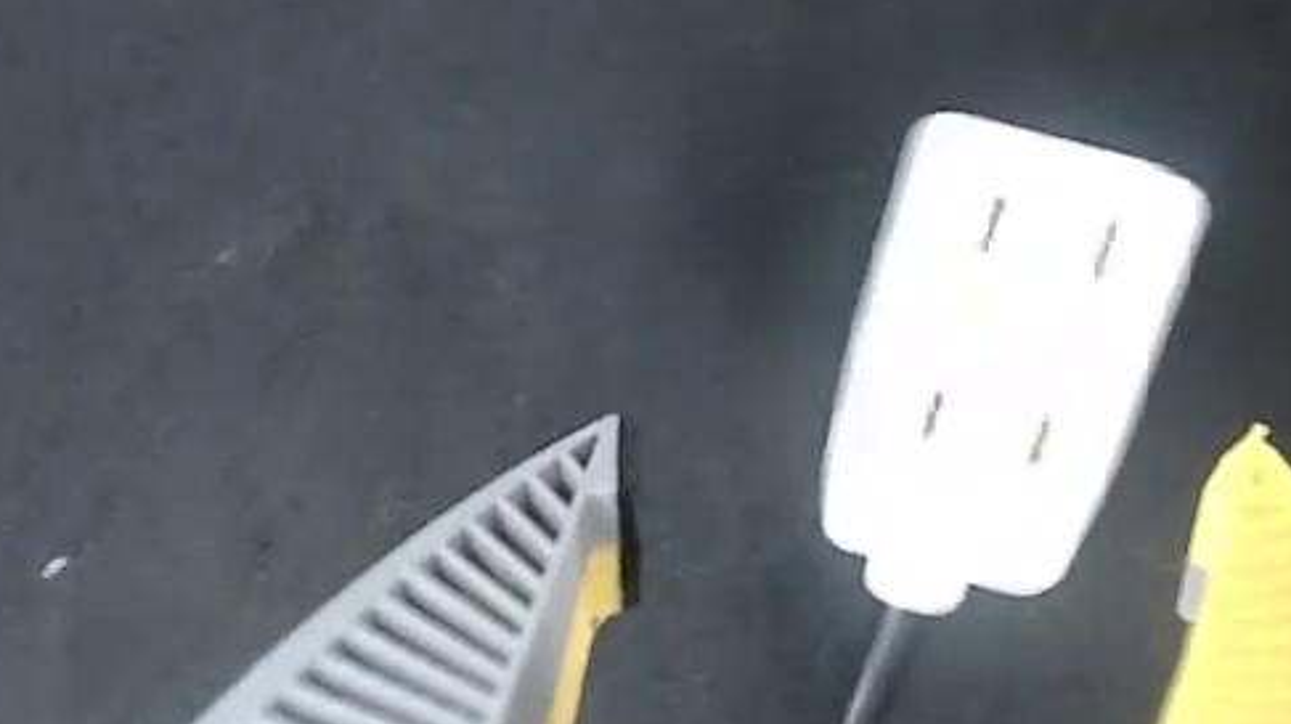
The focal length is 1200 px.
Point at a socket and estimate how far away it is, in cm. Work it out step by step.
Location: (1008, 367)
Opposite edges: (927, 613), (1068, 140)
Span in the image = √((1068 − 927)² + (613 − 140)²) = 494 px
Actual span ≈ 6.0 cm
Depth = focal length × actual span ÷ span in the image = 1200 × 6.0 ÷ 494 = 14.6 cm
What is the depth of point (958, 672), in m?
0.15
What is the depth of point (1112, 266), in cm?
13.5
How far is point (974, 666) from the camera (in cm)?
15.4
